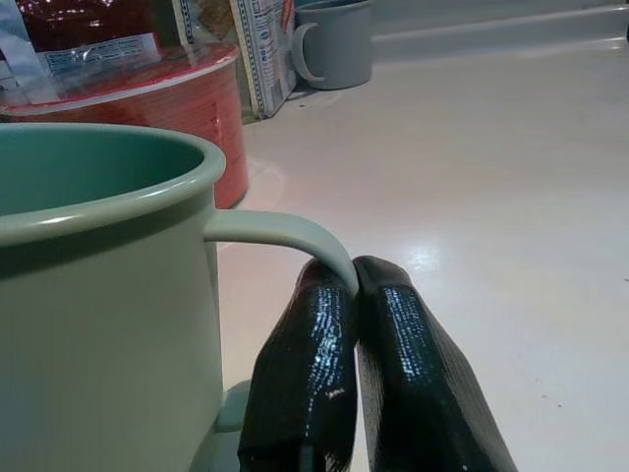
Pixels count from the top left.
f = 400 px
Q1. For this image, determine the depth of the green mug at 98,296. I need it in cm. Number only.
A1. 6.9

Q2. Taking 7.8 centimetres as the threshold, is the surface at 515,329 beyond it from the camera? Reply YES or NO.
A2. YES

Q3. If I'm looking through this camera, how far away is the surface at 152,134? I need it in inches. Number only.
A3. 4.7

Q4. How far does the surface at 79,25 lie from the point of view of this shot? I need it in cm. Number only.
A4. 26.0

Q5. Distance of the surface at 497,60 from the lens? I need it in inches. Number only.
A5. 17.5

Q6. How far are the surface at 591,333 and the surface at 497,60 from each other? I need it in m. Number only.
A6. 0.395

